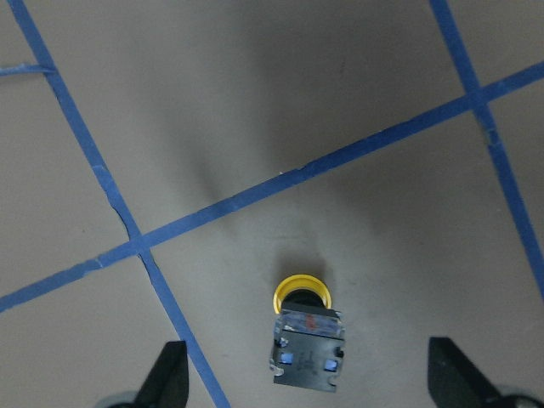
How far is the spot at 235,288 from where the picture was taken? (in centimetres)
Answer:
Approximately 25.6 centimetres.
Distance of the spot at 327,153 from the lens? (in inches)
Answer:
Its depth is about 9.4 inches.
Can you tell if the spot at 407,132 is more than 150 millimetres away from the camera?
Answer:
Yes.
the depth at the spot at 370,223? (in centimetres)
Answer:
Approximately 24.6 centimetres.
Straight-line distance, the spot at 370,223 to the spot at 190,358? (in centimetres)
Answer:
I'd say 15.0 centimetres.
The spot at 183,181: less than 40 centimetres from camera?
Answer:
Yes.
